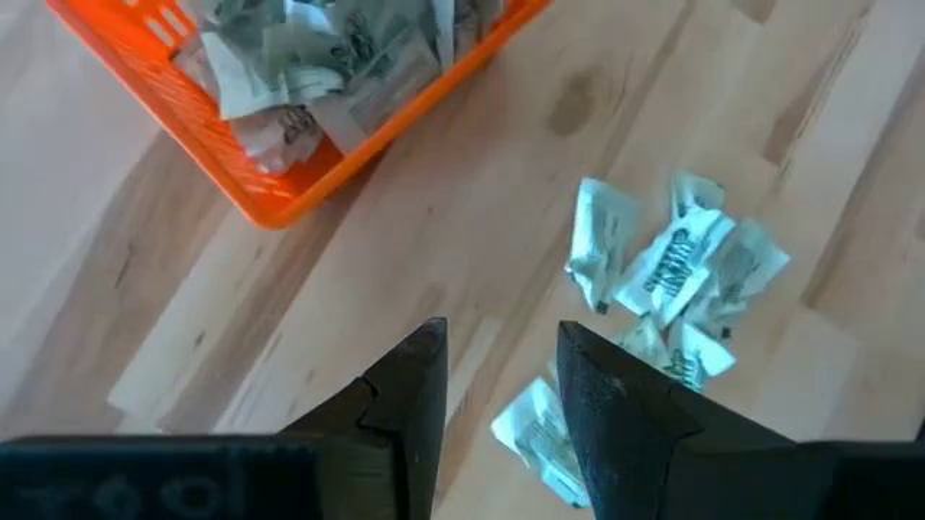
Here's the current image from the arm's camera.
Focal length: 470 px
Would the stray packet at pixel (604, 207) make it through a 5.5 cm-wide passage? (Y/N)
Y
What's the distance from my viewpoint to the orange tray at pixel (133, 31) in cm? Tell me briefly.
It's 17.2 cm away.
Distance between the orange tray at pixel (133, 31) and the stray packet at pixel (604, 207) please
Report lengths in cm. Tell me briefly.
Looks like 20.6 cm.
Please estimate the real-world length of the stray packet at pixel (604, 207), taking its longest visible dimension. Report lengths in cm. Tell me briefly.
Roughly 5.5 cm.
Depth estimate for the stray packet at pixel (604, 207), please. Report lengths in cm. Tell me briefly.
Approximately 22.4 cm.
